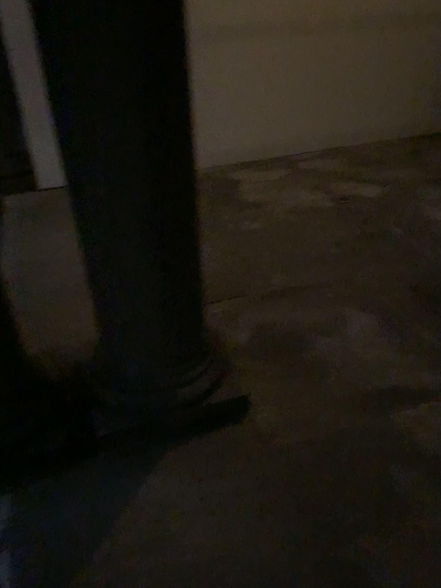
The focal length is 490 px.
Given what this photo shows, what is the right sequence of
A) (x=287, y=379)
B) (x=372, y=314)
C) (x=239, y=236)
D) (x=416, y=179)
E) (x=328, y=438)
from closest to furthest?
(x=328, y=438) → (x=287, y=379) → (x=372, y=314) → (x=239, y=236) → (x=416, y=179)

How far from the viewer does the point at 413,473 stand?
1.64 m

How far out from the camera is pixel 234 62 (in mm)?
4078

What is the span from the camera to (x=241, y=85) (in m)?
4.21

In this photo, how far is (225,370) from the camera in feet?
6.52

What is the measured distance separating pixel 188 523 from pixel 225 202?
2.66 metres

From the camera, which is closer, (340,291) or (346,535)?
(346,535)

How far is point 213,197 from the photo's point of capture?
12.6 feet

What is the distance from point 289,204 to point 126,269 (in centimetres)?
240

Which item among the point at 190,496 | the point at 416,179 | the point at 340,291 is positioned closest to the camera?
the point at 190,496

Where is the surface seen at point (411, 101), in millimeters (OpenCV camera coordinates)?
(1849, -1800, 4695)

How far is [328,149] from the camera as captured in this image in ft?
15.6

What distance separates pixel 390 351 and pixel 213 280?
104 centimetres

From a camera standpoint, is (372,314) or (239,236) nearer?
(372,314)

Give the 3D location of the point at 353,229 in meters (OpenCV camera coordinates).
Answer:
(0.90, -0.39, 3.28)

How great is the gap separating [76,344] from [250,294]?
0.95 meters

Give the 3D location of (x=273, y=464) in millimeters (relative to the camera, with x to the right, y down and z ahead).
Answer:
(190, 622, 1715)

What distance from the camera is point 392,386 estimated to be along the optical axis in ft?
6.57

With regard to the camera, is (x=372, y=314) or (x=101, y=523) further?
(x=372, y=314)

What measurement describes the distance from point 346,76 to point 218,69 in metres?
1.27

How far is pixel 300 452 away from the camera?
1.75 meters

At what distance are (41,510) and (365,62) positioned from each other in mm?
4434

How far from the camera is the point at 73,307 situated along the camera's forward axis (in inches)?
98.4
